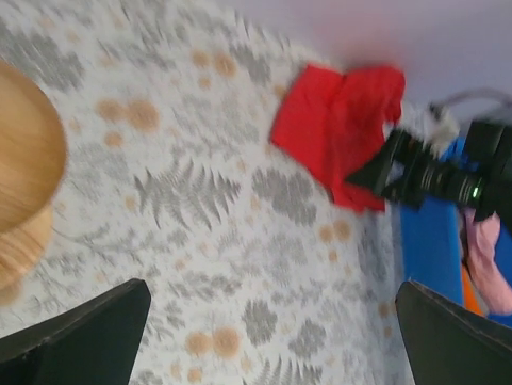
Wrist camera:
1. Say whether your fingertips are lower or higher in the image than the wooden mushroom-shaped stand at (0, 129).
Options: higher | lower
lower
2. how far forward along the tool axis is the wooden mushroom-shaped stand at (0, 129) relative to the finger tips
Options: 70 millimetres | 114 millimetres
114 millimetres
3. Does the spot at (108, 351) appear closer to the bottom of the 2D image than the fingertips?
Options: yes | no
yes
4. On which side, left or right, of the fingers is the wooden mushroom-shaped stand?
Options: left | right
left
